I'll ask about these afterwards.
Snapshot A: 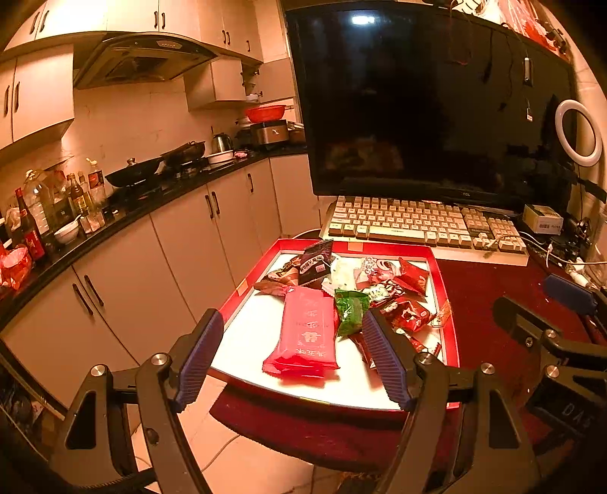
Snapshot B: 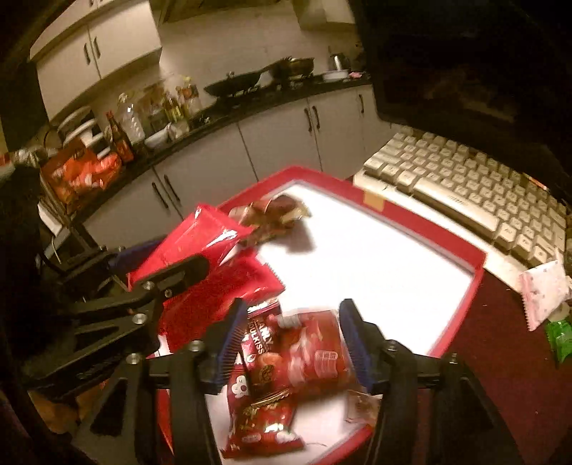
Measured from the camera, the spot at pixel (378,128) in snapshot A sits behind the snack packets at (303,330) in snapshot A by 0.19 m.
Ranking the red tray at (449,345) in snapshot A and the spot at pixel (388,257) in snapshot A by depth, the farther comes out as the spot at pixel (388,257) in snapshot A.
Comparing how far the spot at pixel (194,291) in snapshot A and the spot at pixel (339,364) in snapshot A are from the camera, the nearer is the spot at pixel (339,364) in snapshot A.
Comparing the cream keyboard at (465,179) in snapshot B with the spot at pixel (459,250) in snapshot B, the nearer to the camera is the spot at pixel (459,250) in snapshot B.
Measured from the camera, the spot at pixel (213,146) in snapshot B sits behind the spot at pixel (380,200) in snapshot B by 0.57 m.
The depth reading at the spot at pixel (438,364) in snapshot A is 0.06 m.
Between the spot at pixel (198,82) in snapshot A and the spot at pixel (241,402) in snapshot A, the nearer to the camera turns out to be the spot at pixel (241,402) in snapshot A.
